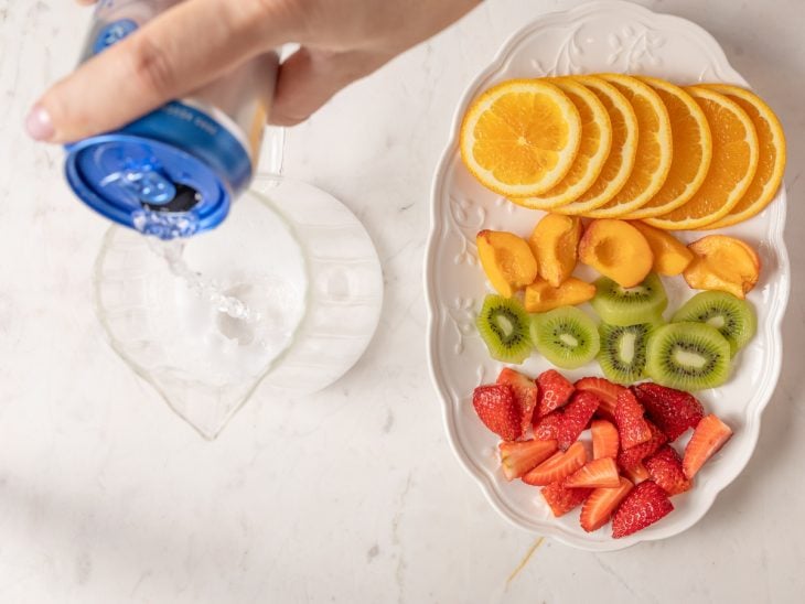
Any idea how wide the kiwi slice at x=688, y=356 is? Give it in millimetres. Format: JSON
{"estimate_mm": 48}

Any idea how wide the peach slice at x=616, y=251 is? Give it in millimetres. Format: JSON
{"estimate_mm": 43}

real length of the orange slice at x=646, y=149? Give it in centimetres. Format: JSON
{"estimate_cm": 7.0}

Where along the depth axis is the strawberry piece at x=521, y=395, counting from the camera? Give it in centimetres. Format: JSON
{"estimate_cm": 73.6}

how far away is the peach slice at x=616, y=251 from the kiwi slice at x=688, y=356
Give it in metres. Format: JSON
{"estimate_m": 0.073}

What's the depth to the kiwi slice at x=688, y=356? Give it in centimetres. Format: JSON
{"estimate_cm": 73.4}

